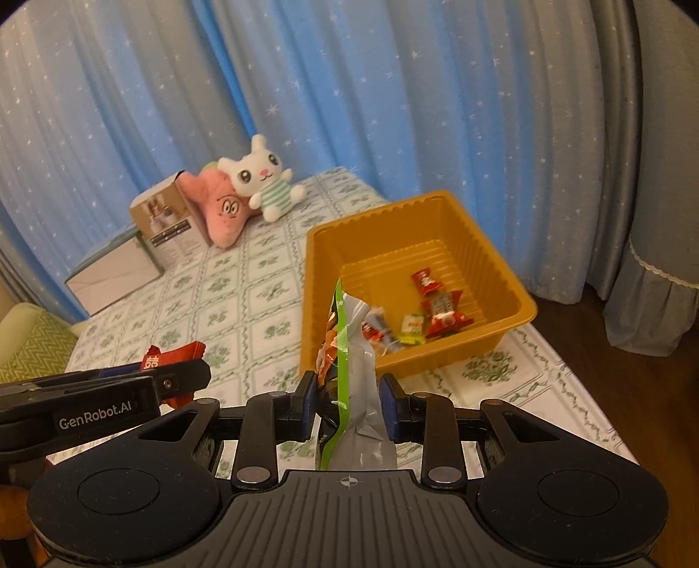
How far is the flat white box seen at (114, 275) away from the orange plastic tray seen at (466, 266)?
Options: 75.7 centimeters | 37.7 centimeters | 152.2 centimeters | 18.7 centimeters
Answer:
75.7 centimeters
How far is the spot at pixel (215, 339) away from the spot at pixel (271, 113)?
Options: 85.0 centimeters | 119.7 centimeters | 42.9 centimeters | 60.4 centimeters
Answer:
60.4 centimeters
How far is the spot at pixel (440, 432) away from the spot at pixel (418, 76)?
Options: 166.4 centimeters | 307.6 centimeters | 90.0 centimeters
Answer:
90.0 centimeters
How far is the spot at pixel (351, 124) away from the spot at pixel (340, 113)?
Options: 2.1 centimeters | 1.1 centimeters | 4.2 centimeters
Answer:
4.2 centimeters
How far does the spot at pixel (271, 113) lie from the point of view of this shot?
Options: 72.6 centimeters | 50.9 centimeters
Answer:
72.6 centimeters
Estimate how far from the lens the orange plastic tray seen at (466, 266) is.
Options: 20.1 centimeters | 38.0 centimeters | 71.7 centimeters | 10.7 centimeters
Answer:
38.0 centimeters
